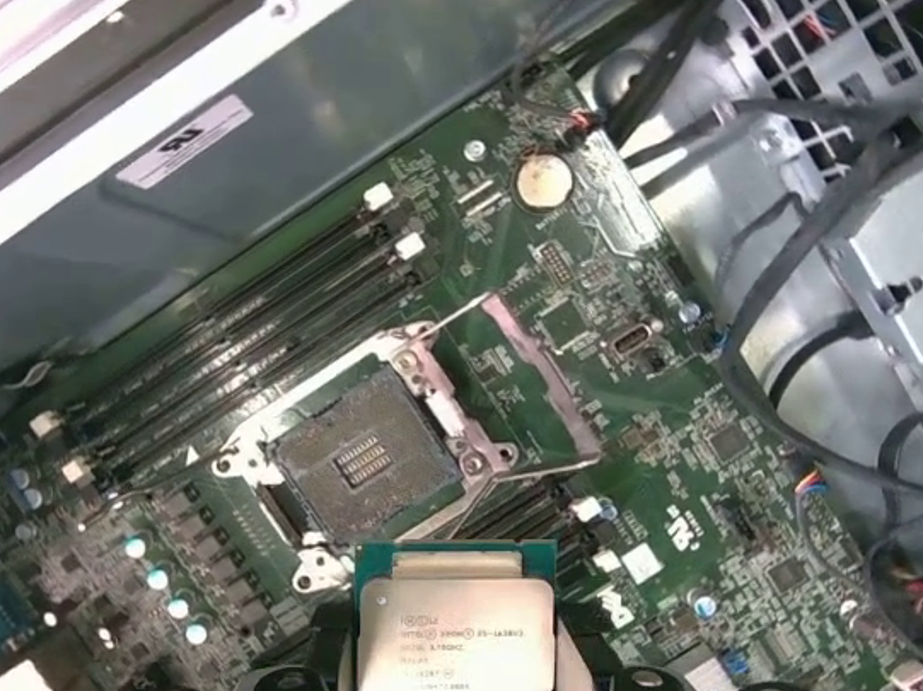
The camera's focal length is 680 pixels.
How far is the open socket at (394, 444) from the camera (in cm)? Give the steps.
Real span ≈ 12.5 cm
Endpoints: (265, 512), (552, 362)
Apparent span = √((552 - 265)² + (512 - 362)²) = 324 px
Distance from the camera = focal length × real span / apparent span = 680 × 12.5 / 324 = 26.2 cm
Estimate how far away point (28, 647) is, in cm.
25.6
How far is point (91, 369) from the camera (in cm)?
26.1
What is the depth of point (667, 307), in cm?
25.8
